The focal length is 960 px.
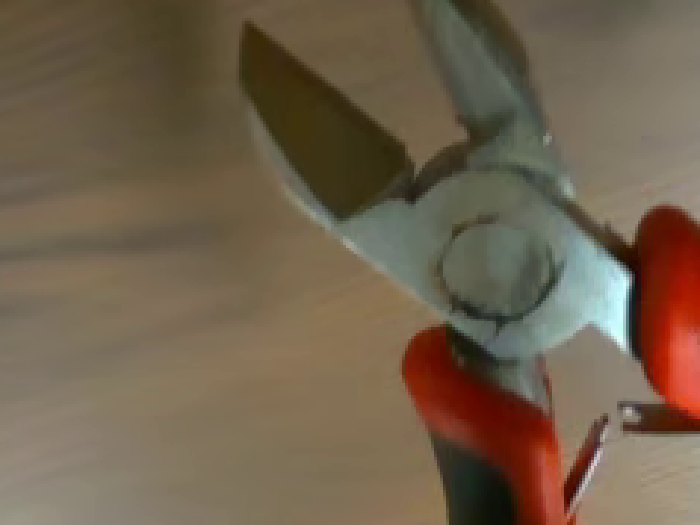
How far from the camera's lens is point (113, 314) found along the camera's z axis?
0.575 feet

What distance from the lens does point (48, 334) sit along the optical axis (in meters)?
0.18

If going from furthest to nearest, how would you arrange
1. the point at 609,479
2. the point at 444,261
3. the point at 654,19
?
the point at 609,479, the point at 654,19, the point at 444,261

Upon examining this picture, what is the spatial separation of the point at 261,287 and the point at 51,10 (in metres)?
0.05

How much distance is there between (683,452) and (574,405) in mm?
24

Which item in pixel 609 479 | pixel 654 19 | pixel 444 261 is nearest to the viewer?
pixel 444 261

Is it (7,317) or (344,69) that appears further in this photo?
(7,317)

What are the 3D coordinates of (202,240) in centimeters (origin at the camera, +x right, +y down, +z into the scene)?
(-2.4, -0.4, 16.7)

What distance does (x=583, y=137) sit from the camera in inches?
5.88

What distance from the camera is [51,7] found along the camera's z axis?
0.15 meters

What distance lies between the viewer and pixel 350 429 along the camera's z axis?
0.18m

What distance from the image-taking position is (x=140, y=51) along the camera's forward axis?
0.15 metres

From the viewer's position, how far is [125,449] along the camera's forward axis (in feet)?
0.62

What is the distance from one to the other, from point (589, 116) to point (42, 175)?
89 millimetres

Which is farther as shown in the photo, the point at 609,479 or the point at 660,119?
the point at 609,479

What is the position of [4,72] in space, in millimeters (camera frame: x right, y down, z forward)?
(-53, -29, 158)

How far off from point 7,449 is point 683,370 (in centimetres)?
15.5

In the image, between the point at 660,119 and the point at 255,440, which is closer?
the point at 660,119

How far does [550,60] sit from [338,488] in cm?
9.1

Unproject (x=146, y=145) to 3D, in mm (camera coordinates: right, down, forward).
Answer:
(-32, -19, 161)

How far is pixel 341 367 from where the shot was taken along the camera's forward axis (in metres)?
0.17

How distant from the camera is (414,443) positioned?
179 millimetres

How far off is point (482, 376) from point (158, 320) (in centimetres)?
10.9
